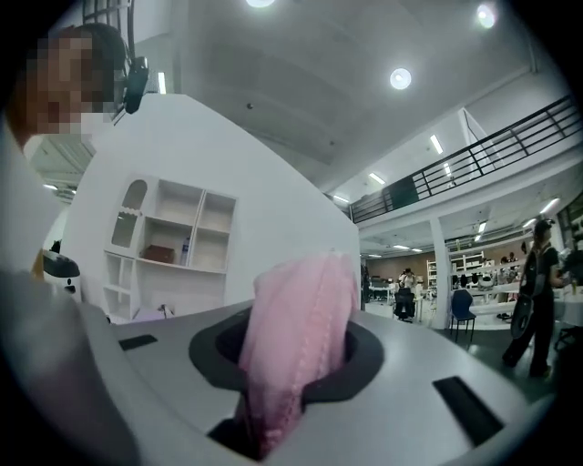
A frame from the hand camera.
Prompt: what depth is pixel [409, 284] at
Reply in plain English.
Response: Its depth is about 3.22 metres.

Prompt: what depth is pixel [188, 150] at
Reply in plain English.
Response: Its depth is about 1.24 metres.

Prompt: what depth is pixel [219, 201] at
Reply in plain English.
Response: Its depth is about 1.17 metres.

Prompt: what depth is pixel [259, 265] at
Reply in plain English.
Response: Its depth is about 1.33 metres.

